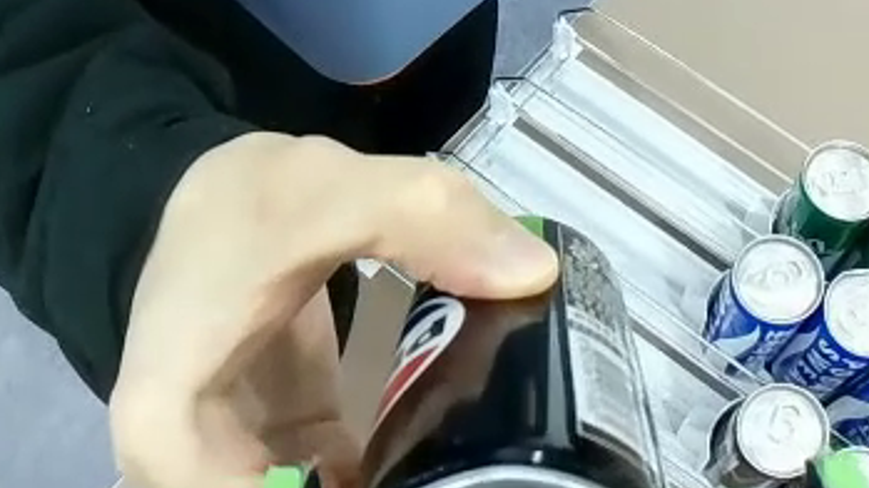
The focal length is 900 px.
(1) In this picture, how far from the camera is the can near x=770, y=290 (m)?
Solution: About 0.477 meters.
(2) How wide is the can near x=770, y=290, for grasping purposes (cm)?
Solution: I'd put it at 4.8 centimeters.
